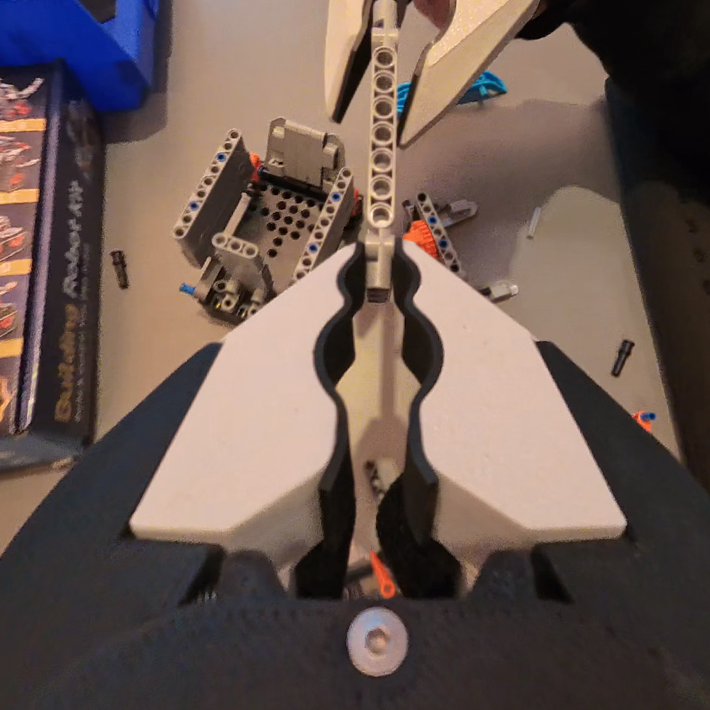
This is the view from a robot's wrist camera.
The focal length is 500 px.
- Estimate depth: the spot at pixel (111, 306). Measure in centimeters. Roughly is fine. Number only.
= 32
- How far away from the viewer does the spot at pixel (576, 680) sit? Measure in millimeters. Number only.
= 49
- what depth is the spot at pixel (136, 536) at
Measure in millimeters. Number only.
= 68
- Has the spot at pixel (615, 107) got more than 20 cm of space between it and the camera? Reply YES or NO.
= YES
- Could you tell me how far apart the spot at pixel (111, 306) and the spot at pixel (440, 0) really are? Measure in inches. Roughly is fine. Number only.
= 10
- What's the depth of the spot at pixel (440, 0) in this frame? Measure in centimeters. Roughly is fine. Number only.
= 20
